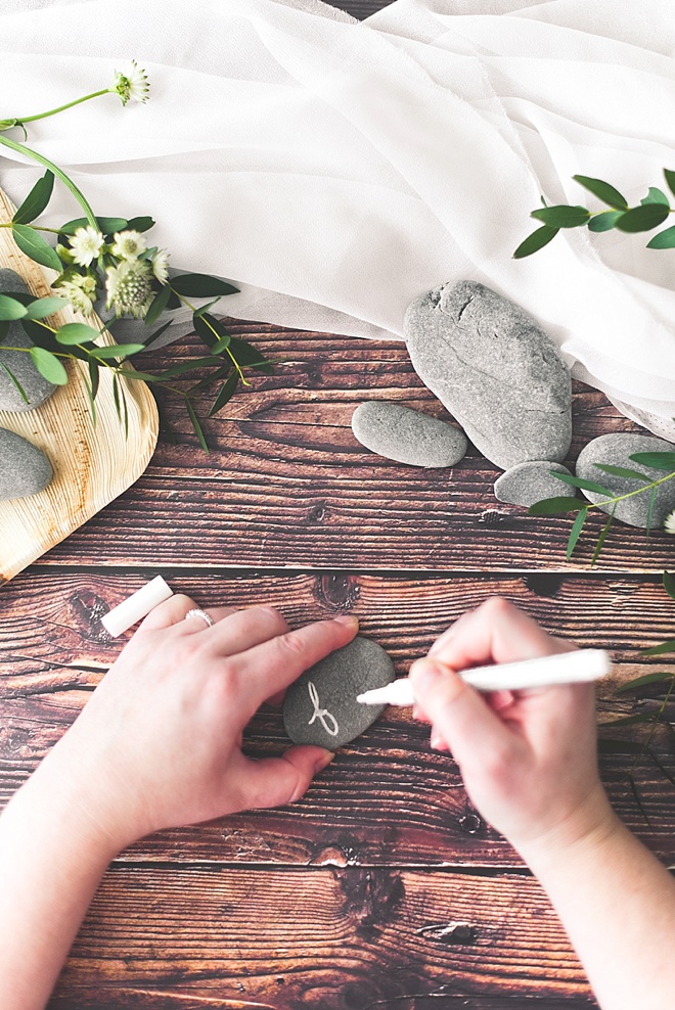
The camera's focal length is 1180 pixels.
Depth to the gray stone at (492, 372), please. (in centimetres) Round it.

68 cm

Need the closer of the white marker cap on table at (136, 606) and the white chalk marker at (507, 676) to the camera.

the white chalk marker

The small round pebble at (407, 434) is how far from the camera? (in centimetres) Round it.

68 cm

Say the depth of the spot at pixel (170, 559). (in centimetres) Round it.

69 cm

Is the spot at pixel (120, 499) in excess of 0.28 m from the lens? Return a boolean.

true

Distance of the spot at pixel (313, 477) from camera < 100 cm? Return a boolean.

true

